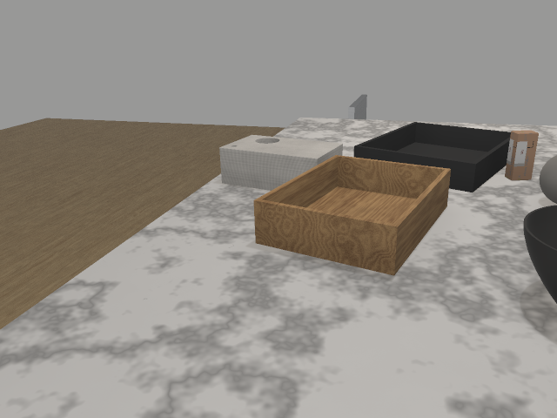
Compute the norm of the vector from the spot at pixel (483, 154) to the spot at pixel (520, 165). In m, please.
0.116
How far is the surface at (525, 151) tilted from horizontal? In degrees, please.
90
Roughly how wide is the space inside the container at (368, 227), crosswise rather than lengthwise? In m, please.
0.121
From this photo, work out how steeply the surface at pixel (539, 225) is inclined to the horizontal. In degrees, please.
73
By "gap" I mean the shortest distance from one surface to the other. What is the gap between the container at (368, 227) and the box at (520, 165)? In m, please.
0.133
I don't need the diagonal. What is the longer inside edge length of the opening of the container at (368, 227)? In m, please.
0.164
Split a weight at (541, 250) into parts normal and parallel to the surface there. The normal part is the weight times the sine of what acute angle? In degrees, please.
11
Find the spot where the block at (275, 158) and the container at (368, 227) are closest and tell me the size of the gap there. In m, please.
0.006
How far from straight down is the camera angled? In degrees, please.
69
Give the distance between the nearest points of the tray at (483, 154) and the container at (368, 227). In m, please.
0.060
